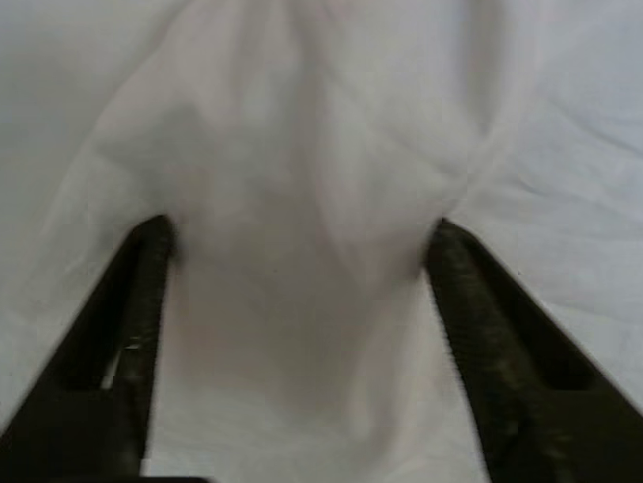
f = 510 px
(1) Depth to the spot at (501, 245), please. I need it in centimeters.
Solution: 13.5 centimeters
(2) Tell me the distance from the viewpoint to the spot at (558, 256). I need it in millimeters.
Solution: 144 millimeters
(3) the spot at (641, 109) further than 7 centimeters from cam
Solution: yep
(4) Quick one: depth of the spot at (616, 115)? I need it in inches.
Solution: 5.1 inches
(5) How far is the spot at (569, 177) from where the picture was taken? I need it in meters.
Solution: 0.130 meters
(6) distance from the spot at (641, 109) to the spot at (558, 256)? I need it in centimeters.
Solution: 4.0 centimeters
